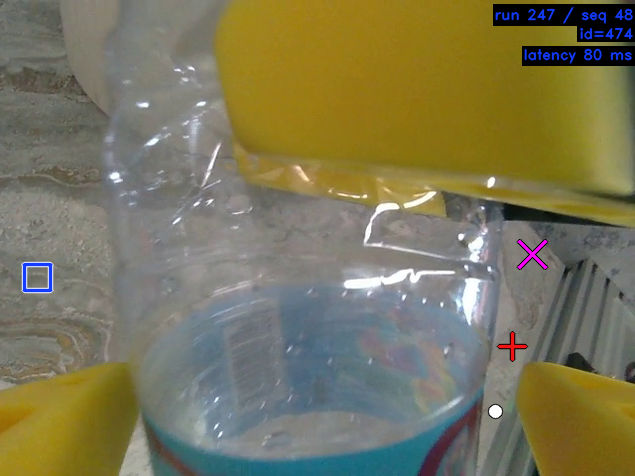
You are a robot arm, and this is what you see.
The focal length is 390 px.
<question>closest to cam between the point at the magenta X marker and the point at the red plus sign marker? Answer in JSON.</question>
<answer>{"estimate": "point at the red plus sign marker"}</answer>
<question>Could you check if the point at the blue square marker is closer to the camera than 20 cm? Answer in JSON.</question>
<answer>{"estimate": false}</answer>
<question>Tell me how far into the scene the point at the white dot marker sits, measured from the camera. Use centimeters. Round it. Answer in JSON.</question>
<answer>{"estimate_cm": 38}</answer>
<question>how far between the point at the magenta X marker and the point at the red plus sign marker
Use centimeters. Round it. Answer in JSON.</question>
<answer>{"estimate_cm": 17}</answer>
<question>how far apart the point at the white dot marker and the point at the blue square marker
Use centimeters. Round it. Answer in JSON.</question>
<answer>{"estimate_cm": 40}</answer>
